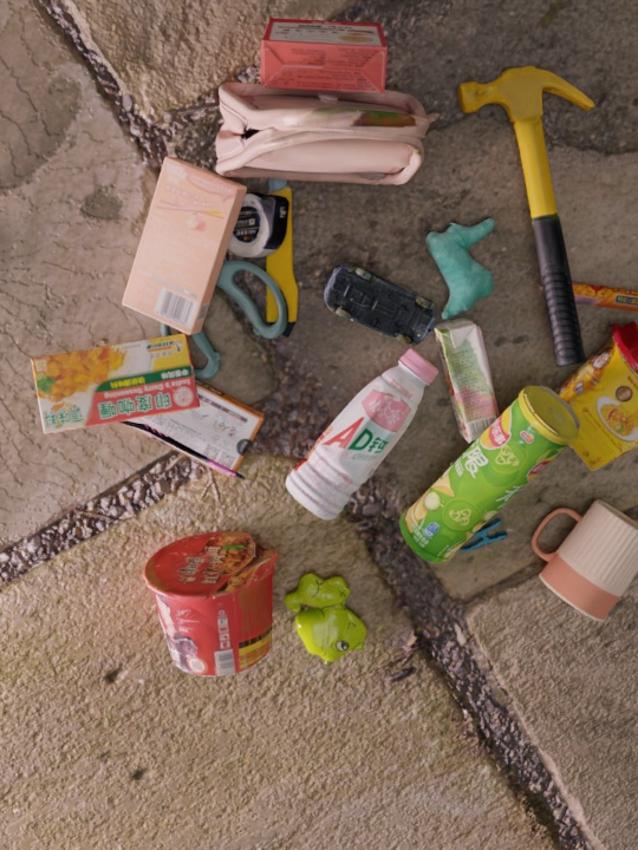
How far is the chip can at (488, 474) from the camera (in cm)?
111.1
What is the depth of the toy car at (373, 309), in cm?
111.7
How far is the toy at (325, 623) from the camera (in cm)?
120.0
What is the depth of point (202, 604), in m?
1.08
